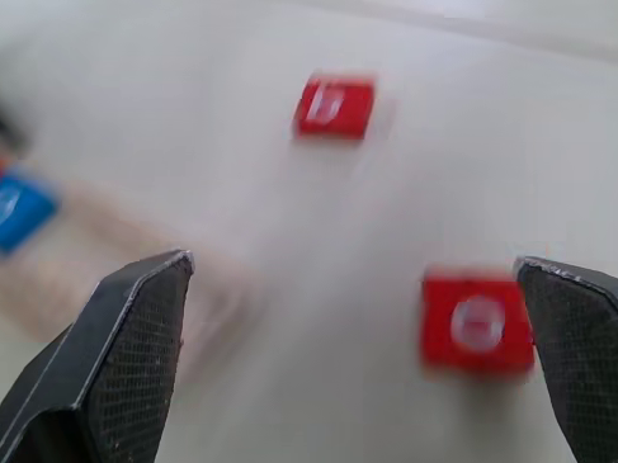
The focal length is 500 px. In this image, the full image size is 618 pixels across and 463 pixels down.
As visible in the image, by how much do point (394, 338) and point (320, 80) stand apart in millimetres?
129

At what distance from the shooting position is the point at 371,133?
0.696 feet

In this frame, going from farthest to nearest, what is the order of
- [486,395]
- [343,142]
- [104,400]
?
[343,142], [486,395], [104,400]

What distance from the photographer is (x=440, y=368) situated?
5.79 inches

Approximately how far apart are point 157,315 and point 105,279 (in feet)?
0.04

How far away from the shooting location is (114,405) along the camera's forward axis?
63 mm

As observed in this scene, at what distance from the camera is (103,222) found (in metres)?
0.20

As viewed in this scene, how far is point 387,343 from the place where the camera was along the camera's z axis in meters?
0.15

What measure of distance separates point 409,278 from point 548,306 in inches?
3.00

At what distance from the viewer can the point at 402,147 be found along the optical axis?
206 millimetres

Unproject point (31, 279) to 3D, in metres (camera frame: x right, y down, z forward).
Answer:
(-0.105, 0.018, 0.181)

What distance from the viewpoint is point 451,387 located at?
14.3 cm

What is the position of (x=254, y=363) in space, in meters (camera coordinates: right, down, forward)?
(-0.017, 0.041, 0.155)

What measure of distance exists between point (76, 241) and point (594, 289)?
17.6 cm

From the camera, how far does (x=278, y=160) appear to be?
20.8 cm

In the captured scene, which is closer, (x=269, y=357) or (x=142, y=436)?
(x=142, y=436)

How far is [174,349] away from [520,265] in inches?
2.72

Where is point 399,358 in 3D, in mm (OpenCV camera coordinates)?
(27, 38, 151)

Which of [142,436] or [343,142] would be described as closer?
[142,436]

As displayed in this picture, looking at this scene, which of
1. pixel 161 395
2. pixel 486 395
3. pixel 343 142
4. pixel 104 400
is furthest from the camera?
pixel 343 142

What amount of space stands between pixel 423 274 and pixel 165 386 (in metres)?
0.10

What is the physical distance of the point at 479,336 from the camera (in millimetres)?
148

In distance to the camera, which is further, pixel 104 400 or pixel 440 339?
pixel 440 339
